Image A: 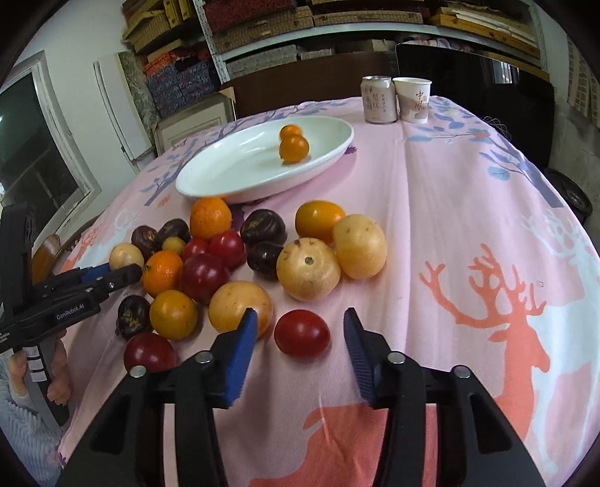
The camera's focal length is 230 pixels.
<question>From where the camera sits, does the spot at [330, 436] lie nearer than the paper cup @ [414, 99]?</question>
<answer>yes</answer>
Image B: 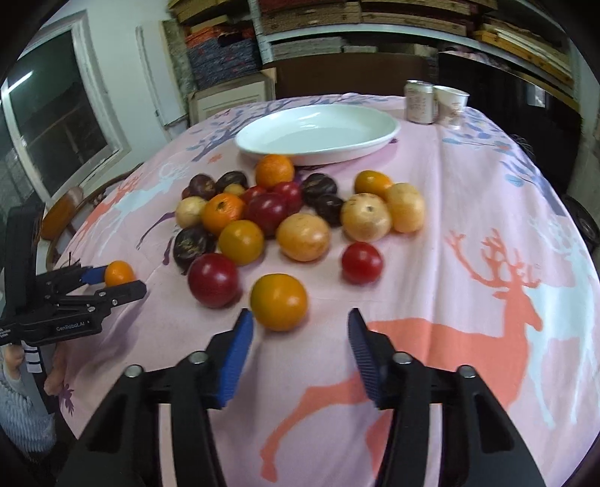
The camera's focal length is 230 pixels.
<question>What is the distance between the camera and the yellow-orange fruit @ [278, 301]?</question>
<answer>The depth of the yellow-orange fruit @ [278, 301] is 5.3 inches.</answer>
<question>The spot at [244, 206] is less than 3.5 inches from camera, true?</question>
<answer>no</answer>
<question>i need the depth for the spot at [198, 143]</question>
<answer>The range from the camera to the spot at [198, 143] is 18.0 inches.</answer>
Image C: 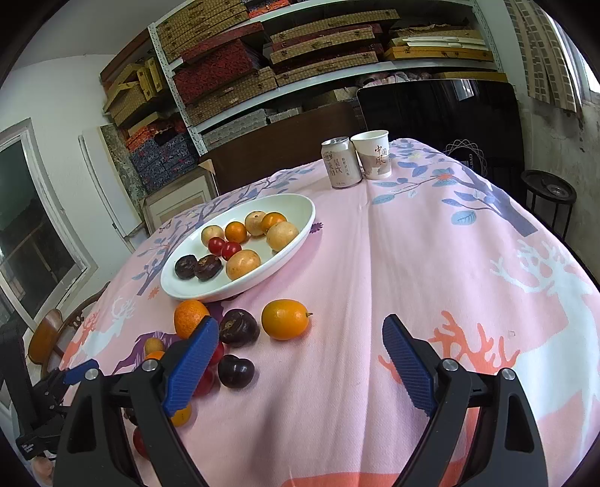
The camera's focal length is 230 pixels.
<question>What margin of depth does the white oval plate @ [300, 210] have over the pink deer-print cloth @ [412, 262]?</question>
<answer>From the viewpoint, the white oval plate @ [300, 210] is farther than the pink deer-print cloth @ [412, 262] by approximately 5.6 inches.</answer>
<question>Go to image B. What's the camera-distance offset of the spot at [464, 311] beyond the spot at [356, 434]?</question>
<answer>Relative to the spot at [356, 434], the spot at [464, 311] is further back by 1.4 inches.</answer>
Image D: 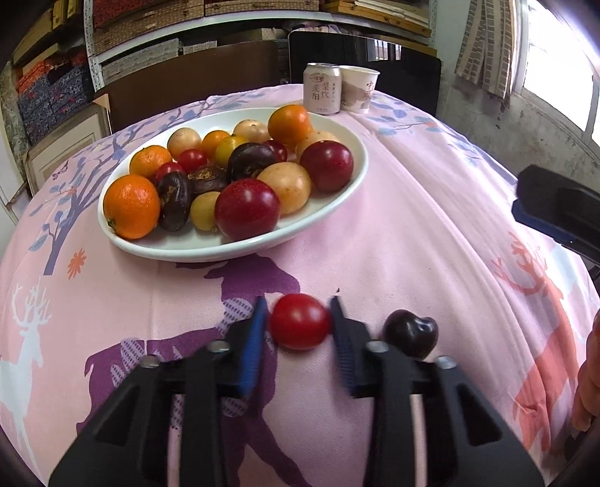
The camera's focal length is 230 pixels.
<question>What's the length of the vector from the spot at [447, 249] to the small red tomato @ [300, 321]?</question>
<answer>The real-world distance between the spot at [447, 249] and the small red tomato @ [300, 321] is approximately 5.3 inches.</answer>
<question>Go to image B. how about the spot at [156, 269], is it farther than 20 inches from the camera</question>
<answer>no</answer>
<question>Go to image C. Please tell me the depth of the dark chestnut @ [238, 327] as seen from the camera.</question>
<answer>The distance from the camera to the dark chestnut @ [238, 327] comes out to 7.8 inches.</answer>
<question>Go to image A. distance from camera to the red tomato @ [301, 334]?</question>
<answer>The camera sees the red tomato @ [301, 334] at a depth of 4.6 inches.</answer>
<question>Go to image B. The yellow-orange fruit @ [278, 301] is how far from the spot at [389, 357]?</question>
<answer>The spot at [389, 357] and the yellow-orange fruit @ [278, 301] are 2.9 inches apart.</answer>
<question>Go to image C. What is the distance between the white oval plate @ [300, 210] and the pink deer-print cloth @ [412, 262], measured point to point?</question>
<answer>The distance of the white oval plate @ [300, 210] from the pink deer-print cloth @ [412, 262] is about 7.7 inches.</answer>
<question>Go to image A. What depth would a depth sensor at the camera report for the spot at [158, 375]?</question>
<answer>The spot at [158, 375] appears at a camera distance of 2.7 inches.</answer>
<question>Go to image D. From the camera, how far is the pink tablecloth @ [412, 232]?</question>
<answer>Measured from the camera, the pink tablecloth @ [412, 232] is 6.6 inches away.</answer>
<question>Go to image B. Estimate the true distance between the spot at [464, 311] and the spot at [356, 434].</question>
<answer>Going straight from the spot at [464, 311] to the spot at [356, 434] covers 4.3 inches.</answer>
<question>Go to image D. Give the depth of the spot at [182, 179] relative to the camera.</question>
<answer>Measured from the camera, the spot at [182, 179] is 5.6 inches away.</answer>
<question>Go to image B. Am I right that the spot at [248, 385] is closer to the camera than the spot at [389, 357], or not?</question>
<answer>no</answer>
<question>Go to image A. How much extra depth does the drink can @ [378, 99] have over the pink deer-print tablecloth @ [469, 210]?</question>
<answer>The depth gap between the pink deer-print tablecloth @ [469, 210] and the farther drink can @ [378, 99] is 6.1 inches.</answer>
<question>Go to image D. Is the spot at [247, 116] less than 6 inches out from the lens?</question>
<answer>no</answer>
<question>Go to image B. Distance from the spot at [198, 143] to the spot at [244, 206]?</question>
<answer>The vector from the spot at [244, 206] to the spot at [198, 143] has a length of 14.9 inches.</answer>
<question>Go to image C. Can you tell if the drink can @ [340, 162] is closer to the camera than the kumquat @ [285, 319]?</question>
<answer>no</answer>
